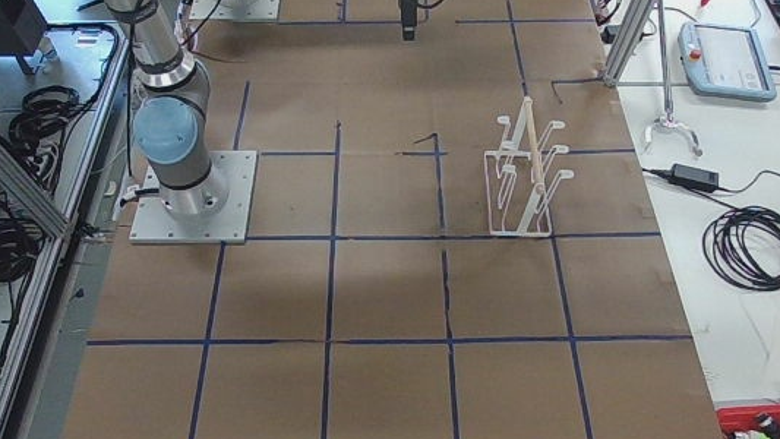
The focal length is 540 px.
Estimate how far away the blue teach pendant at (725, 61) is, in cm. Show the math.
True span: about 22.7 cm
Opposite edges: (684, 61), (766, 61)
Span in the image = 766 - 684 = 82 px
Depth = focal length * true span / span in the image = 540 * 22.7 / 82 = 149.5 cm
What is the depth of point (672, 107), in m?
1.45
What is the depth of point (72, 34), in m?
2.51
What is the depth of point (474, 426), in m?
0.98
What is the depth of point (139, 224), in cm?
118.7
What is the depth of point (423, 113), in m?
1.36
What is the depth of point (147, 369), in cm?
103.6
